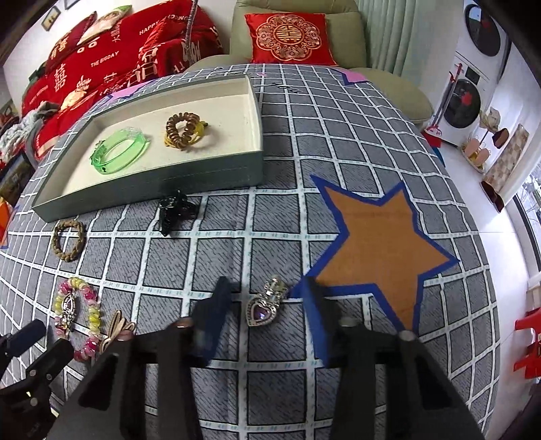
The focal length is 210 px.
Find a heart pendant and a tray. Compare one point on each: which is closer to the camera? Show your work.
Heart pendant: at (260, 312), depth: about 11.6 cm
Tray: at (226, 159), depth: about 13.8 cm
Comparison: 11.6 < 13.8
Closer: heart pendant
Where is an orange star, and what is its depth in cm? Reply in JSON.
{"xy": [380, 254], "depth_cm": 13.6}
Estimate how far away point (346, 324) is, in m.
0.07
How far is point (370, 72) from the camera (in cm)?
63.9
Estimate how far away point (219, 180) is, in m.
0.16
